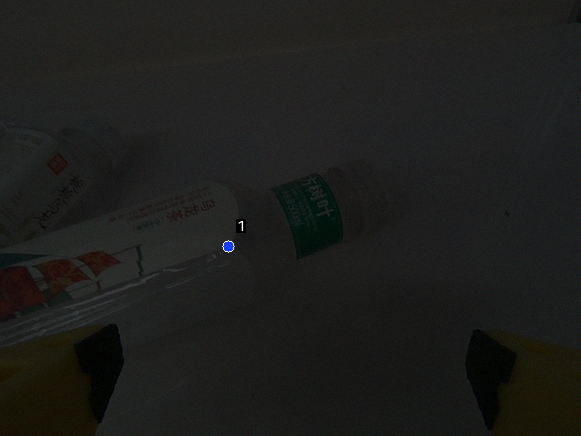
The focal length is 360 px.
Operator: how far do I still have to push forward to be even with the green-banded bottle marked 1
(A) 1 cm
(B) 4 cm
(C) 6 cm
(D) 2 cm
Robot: (C) 6 cm
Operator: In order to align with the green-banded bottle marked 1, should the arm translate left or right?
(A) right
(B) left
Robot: (B) left
